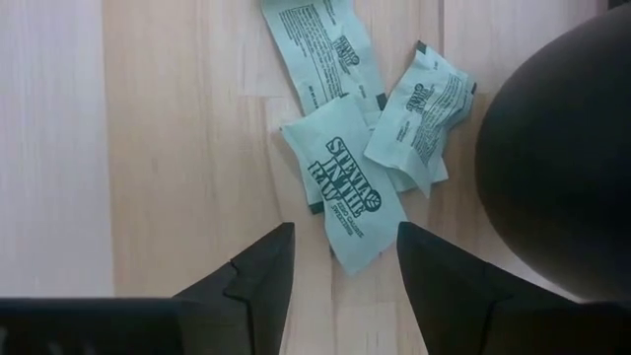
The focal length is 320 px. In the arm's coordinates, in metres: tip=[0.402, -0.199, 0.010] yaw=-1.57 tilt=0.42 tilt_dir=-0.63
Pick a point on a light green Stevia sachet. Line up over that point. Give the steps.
Light green Stevia sachet: pixel (347, 195)
Going straight down, the gripper lands at: (334, 226)
Error right in the image ≈ 0.005 m
Error up in the image ≈ 0.012 m
Image right, in the arm's axes = (cos(yaw), sin(yaw)) = (cos(-1.57), sin(-1.57)) = (0.001, -1.000)
Image up, in the arm's axes = (-sin(yaw), cos(yaw)) = (1.000, 0.001)
Move = error right * image right + error up * image up = 0.005 * (0.001, -1.000) + 0.012 * (1.000, 0.001) = (0.012, -0.005) m
Goal = tip + move = (0.402, -0.199) + (0.012, -0.005) = (0.414, -0.204) m
Length of the move = sqrt(0.012^2 + (-0.005)^2) = 0.013 m
Lined up before moving (within 0.02 m)? 0.013 < 0.02, so yes
